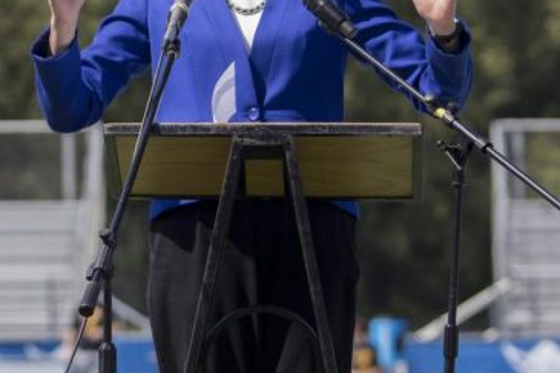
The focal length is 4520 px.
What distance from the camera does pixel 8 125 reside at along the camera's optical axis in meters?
48.9

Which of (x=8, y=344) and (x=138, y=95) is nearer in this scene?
(x=8, y=344)

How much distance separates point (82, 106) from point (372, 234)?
53901 mm

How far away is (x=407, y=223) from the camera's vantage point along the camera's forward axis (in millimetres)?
65936

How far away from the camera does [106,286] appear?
31.2ft

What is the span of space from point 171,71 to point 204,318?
3.56 feet

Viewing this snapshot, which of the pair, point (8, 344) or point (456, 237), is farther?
point (8, 344)

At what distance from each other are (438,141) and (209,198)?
0.59m

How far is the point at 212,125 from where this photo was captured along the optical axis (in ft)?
31.6

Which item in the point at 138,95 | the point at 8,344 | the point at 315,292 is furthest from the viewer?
the point at 138,95

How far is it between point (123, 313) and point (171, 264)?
39.2 metres

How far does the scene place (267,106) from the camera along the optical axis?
34.4 ft

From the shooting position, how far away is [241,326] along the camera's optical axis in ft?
33.2

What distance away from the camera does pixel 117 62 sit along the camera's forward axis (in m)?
10.9

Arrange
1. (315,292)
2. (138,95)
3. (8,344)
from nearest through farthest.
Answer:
(315,292), (8,344), (138,95)

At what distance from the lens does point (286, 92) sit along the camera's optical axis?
10.5 m

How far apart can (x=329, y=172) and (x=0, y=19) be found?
204 feet

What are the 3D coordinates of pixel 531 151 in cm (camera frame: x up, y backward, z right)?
(37, -4781, 266)

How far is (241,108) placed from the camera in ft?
34.2

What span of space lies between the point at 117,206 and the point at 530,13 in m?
66.1

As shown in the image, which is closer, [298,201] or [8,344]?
[298,201]

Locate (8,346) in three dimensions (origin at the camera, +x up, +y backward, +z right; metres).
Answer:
(-1.51, -42.73, -2.57)

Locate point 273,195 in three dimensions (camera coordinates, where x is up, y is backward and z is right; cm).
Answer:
(-2, -1007, -1)
